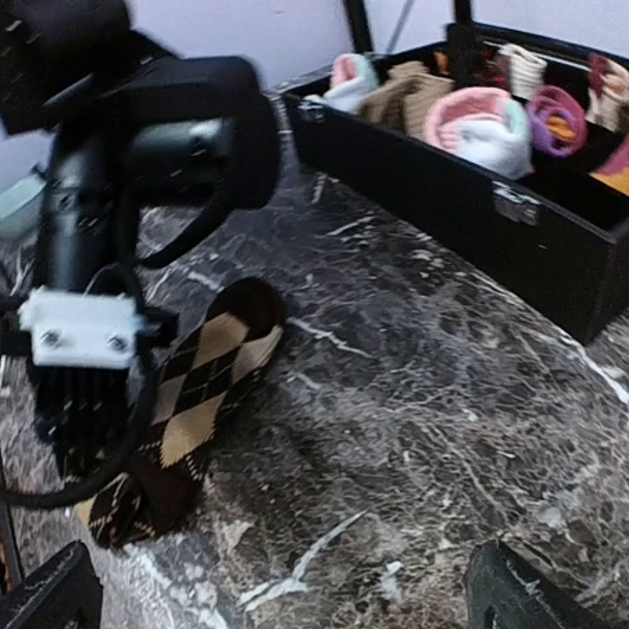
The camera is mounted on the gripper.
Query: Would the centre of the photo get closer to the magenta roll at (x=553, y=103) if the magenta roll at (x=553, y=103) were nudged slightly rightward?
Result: no
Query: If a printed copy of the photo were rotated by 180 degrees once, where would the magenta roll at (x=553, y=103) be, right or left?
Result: left
